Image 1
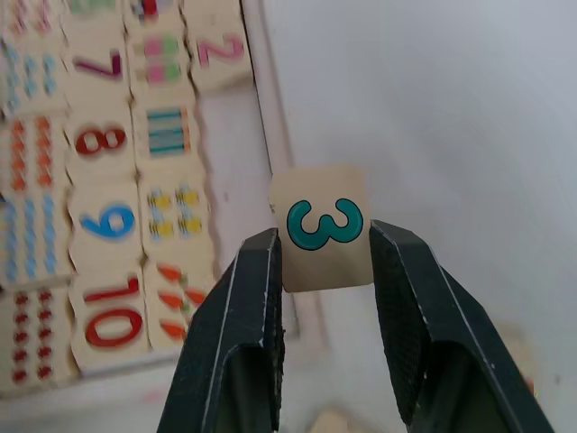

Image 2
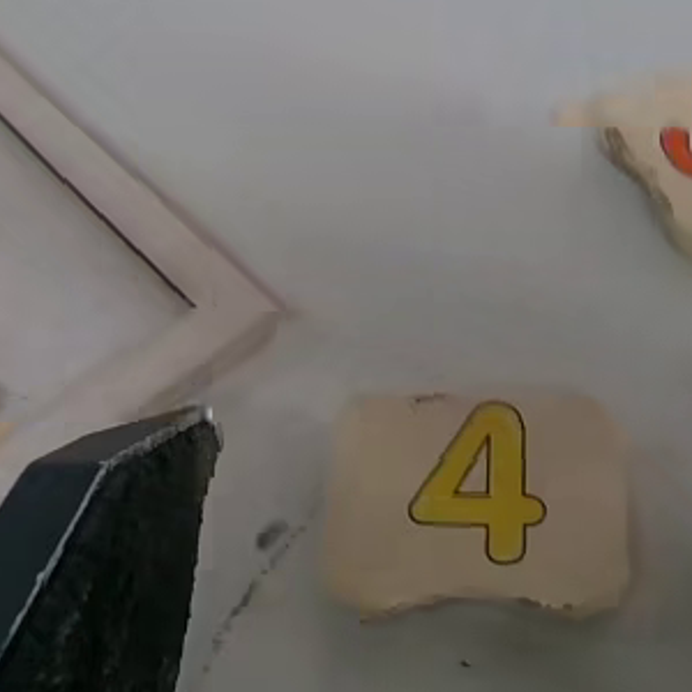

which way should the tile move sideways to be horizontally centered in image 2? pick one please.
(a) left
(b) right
a

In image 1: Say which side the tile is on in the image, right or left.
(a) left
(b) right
a

